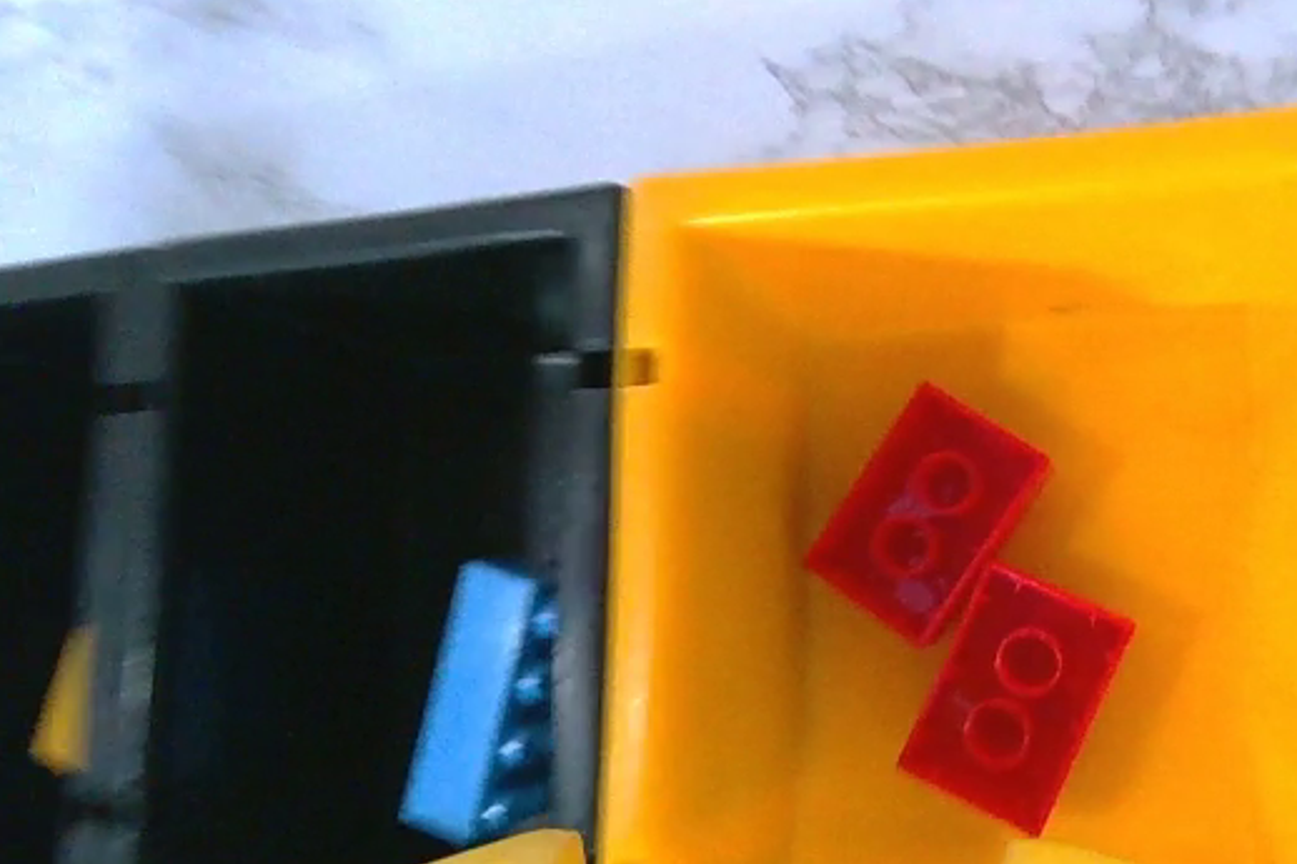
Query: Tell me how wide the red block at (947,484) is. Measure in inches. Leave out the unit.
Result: 1.3
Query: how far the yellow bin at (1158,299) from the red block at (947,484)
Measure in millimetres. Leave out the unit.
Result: 57
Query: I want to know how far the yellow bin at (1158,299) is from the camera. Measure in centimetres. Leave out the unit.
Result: 20.3
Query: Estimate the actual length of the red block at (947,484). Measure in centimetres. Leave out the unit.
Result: 4.7
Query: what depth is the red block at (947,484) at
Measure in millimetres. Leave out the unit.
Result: 208
